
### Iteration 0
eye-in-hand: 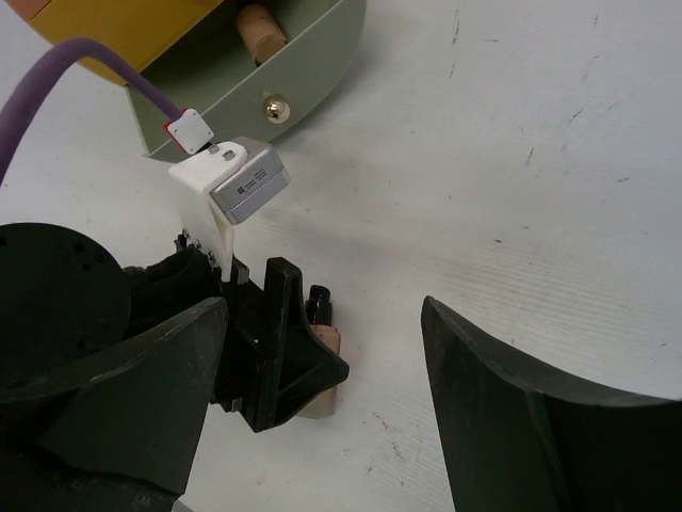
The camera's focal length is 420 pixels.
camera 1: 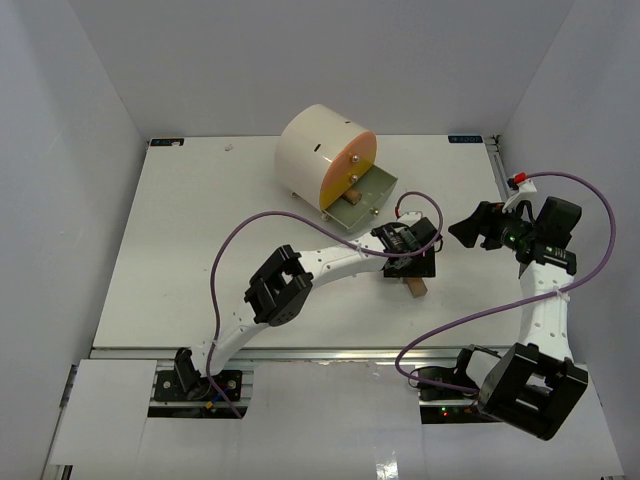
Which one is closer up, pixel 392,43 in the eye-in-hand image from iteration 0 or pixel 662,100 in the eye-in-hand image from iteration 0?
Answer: pixel 662,100 in the eye-in-hand image from iteration 0
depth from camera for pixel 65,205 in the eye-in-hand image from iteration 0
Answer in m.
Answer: ~0.523 m

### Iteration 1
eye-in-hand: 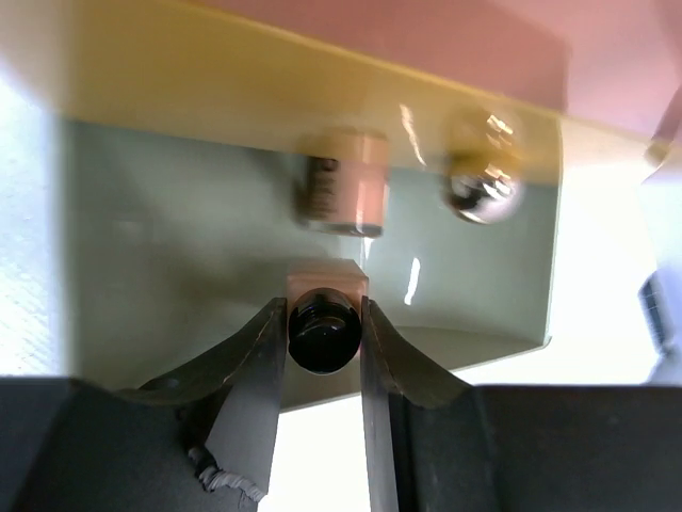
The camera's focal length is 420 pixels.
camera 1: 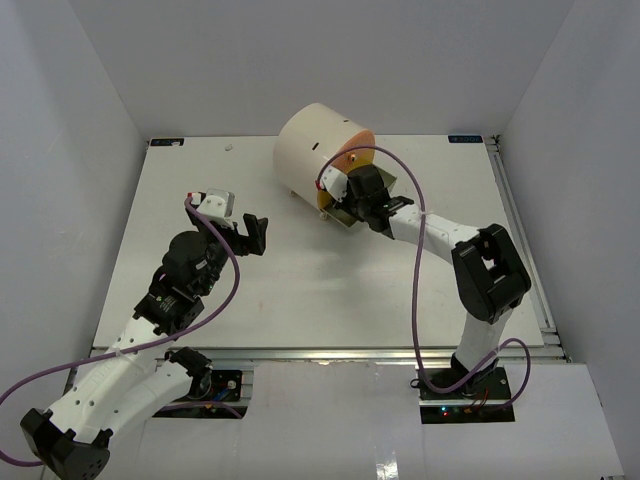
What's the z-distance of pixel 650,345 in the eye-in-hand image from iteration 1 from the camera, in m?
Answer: ~0.477 m
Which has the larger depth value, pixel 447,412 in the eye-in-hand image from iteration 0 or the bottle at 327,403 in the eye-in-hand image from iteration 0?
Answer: the bottle at 327,403 in the eye-in-hand image from iteration 0
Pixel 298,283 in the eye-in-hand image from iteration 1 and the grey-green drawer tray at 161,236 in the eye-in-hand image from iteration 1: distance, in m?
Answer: ~0.099 m
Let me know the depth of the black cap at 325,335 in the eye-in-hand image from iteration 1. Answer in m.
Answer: ~0.128 m
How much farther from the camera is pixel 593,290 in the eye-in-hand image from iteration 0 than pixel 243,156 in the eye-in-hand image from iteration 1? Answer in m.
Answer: 0.061 m
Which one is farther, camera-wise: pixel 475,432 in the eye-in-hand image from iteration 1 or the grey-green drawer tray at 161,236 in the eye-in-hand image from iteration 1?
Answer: the grey-green drawer tray at 161,236 in the eye-in-hand image from iteration 1
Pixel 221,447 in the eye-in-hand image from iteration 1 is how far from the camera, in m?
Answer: ~0.064 m
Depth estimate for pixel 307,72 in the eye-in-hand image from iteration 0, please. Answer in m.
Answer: ~0.334 m
